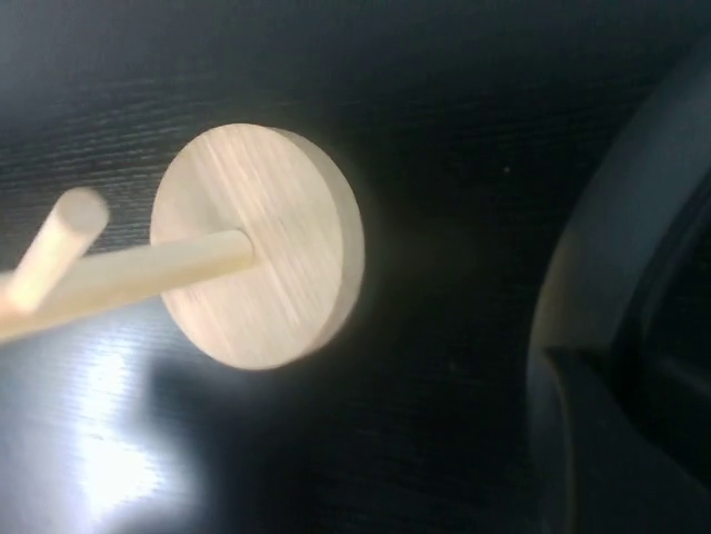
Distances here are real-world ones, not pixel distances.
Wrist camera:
distance between point (41,394) and point (394,154): 303mm
measured depth of point (20,225): 451mm
distance from camera to point (194,211): 350mm
point (406,345) depth value: 306mm
point (288,274)/point (41,394) farther from lens: Point (41,394)
point (394,154) z-depth: 300mm
